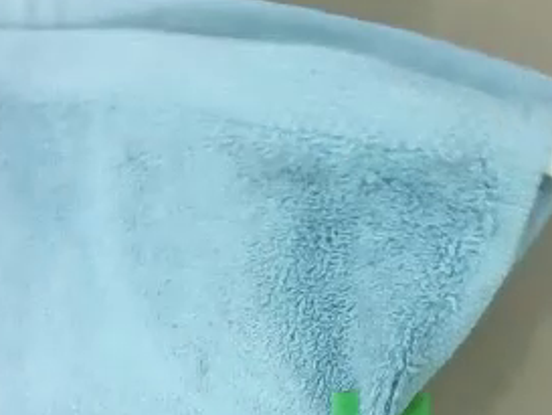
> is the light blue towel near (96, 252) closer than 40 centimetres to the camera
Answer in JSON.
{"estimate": true}
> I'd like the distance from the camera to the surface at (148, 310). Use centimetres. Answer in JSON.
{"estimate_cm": 19.7}
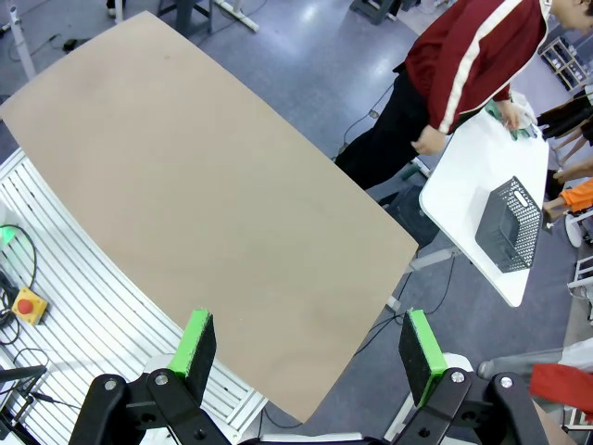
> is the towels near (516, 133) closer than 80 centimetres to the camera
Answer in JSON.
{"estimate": false}
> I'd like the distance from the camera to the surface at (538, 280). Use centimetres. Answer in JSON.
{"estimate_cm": 248.8}
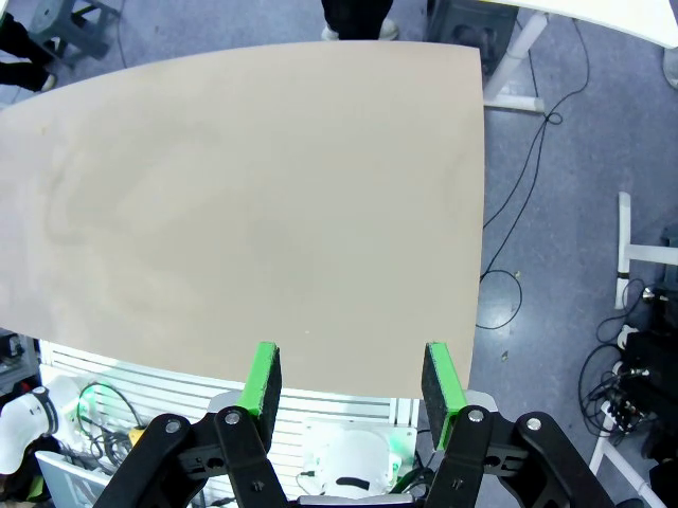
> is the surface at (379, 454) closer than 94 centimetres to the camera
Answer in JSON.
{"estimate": true}
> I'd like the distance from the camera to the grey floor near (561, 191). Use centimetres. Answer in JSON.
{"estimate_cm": 137.4}
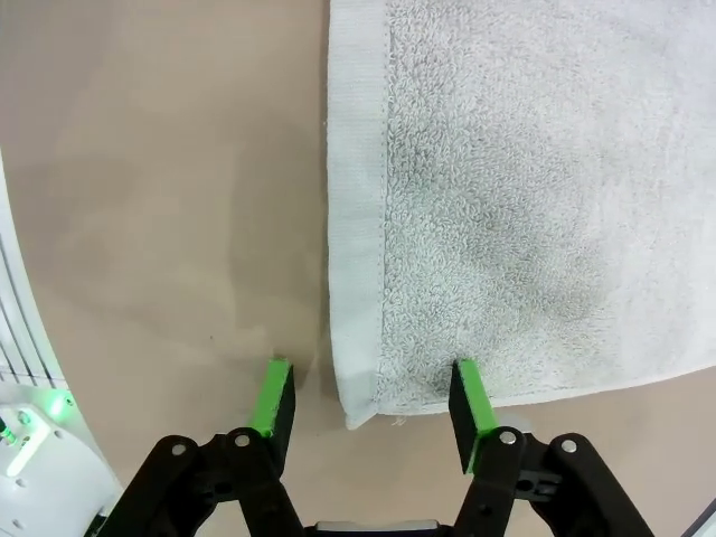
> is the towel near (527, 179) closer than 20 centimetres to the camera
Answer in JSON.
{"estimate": true}
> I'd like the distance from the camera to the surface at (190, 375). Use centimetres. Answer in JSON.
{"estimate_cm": 15.0}
